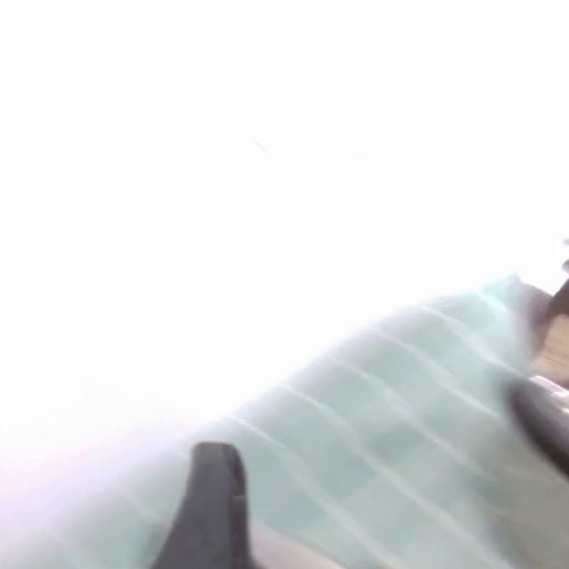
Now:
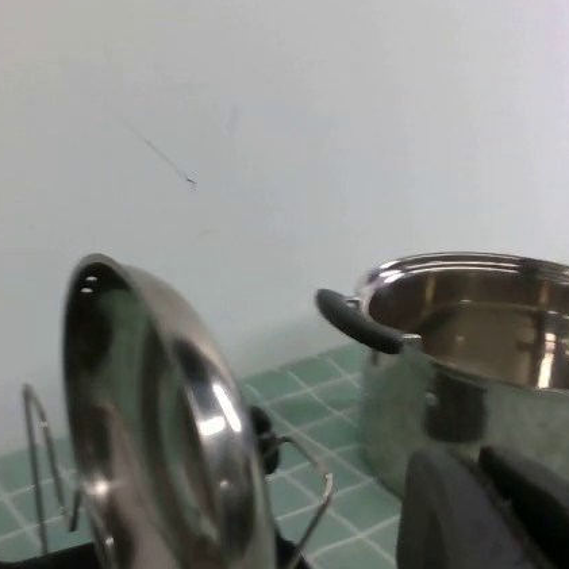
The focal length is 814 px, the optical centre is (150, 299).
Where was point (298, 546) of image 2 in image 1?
out of view
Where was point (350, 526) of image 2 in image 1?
out of view
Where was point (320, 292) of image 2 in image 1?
[509, 393]
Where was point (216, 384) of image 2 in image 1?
out of view
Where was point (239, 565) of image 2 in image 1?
out of view
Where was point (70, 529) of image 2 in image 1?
out of view
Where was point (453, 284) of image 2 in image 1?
out of view
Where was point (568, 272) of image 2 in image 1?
out of view
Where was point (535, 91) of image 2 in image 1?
out of view
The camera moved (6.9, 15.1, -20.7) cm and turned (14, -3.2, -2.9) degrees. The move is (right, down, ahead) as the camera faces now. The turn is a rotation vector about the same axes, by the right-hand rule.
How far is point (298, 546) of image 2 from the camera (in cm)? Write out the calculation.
Same point in image 1: out of view, so can't triangulate
Depth by eye ≈ 52.2 cm
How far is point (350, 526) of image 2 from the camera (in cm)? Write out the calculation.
Same point in image 1: out of view, so can't triangulate
Depth by eye ≈ 56.0 cm
